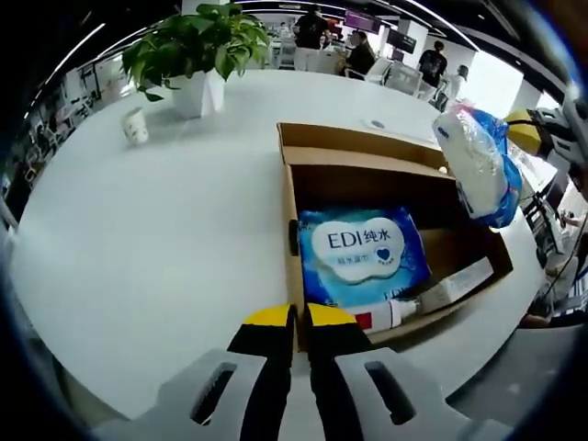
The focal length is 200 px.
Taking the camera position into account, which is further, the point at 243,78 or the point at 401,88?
the point at 401,88

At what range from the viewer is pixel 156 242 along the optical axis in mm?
205

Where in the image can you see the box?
(290, 197)

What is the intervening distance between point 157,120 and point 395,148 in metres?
0.62

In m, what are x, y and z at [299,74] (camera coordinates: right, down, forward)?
(-0.001, -0.660, 0.710)

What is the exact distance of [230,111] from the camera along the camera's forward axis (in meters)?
0.42

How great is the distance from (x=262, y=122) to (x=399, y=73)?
310.3cm

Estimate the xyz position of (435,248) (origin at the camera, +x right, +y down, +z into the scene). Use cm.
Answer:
(20.5, 4.4, 23.9)

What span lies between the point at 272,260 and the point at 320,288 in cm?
7.0

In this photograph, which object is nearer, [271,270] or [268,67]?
[271,270]

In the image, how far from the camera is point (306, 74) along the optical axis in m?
0.72

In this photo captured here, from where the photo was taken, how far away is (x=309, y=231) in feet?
0.67

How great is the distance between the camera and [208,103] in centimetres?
37.7

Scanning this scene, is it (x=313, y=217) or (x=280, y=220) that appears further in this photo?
(x=280, y=220)

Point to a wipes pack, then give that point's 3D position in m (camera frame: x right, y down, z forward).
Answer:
(362, 253), at (0.065, 0.035, 0.193)

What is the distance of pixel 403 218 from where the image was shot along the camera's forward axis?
0.726 feet

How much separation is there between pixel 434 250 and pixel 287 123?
0.989ft

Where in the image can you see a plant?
(198, 50)

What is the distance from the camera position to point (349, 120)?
0.44 meters

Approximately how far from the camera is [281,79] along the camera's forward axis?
0.63 m
